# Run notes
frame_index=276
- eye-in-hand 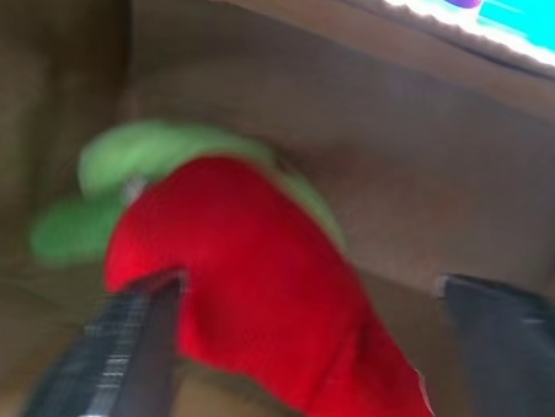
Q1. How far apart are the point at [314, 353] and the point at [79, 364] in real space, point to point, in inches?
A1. Roughly 2.8 inches

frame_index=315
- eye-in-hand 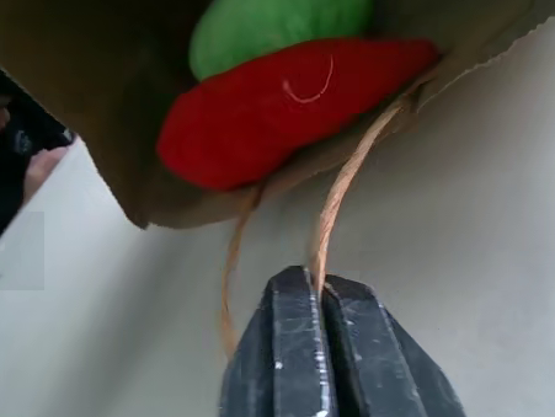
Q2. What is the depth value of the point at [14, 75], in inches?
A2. Roughly 6.9 inches

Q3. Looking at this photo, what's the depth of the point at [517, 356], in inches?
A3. Roughly 4.4 inches

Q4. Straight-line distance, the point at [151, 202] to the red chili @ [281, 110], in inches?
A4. Roughly 3.2 inches

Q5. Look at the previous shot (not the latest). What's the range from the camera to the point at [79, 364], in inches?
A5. Roughly 2.6 inches

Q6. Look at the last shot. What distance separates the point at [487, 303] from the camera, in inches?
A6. Roughly 4.9 inches

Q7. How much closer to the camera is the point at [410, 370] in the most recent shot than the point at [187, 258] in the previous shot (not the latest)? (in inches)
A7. 2.5 inches

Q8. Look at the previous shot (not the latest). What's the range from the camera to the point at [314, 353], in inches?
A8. Roughly 4.9 inches

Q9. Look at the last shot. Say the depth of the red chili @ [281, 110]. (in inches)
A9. Roughly 5.9 inches

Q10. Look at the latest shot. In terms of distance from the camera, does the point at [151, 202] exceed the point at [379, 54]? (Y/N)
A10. Y

